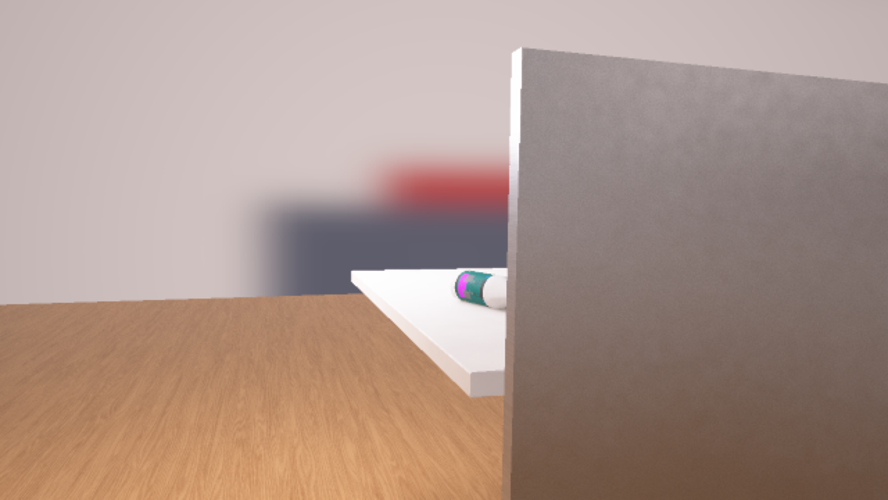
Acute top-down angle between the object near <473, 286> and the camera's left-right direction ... 55 degrees
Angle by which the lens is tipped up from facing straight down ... 85 degrees
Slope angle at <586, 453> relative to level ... 90 degrees
